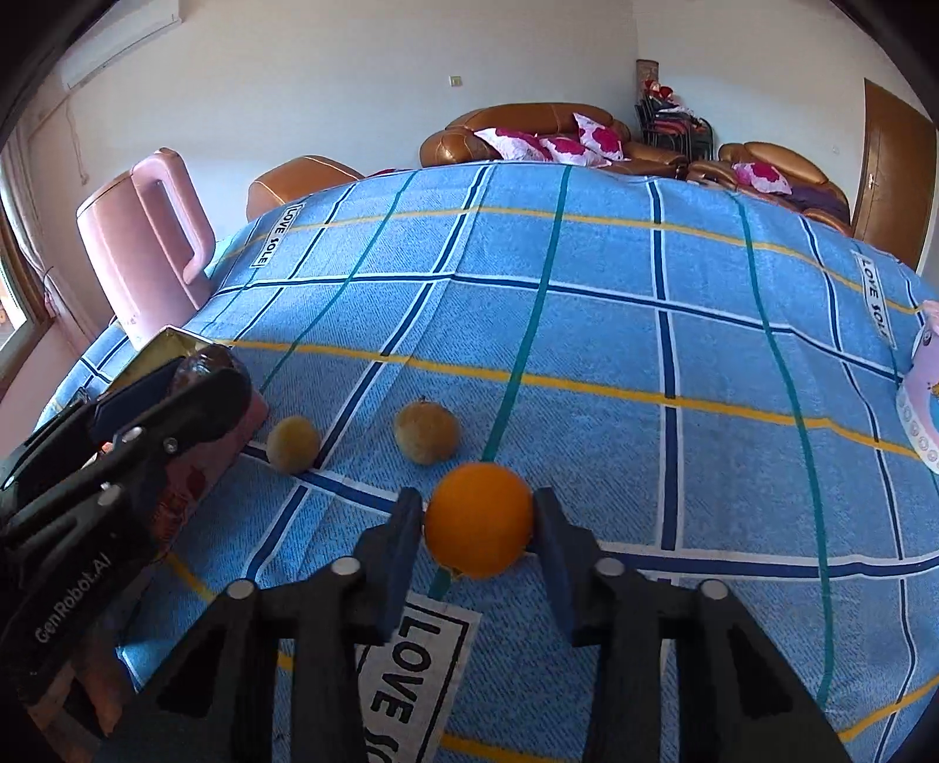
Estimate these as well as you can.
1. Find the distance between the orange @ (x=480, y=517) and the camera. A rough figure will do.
10 centimetres
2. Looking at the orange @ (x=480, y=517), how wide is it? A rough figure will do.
3 centimetres
